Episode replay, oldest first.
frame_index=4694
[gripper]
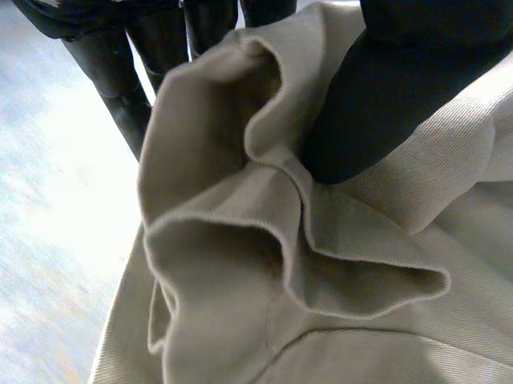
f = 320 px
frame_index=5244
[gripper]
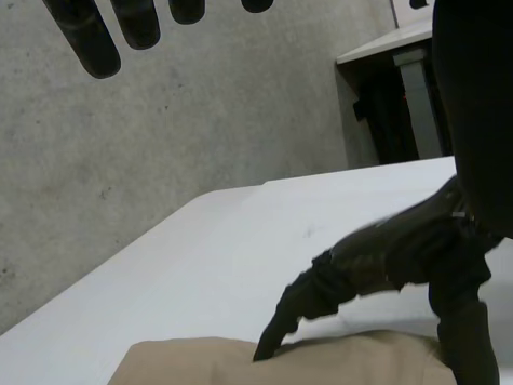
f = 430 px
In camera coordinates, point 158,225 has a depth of 856mm.
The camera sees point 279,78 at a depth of 1306mm.
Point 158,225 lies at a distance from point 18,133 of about 306mm.
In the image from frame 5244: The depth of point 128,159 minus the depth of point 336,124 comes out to -805mm.
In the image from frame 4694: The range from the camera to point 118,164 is 831mm.
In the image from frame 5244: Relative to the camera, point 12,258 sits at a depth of 639mm.
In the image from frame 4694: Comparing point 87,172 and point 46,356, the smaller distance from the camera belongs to point 46,356.
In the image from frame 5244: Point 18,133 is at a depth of 661mm.
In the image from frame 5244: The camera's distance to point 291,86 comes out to 1360mm.
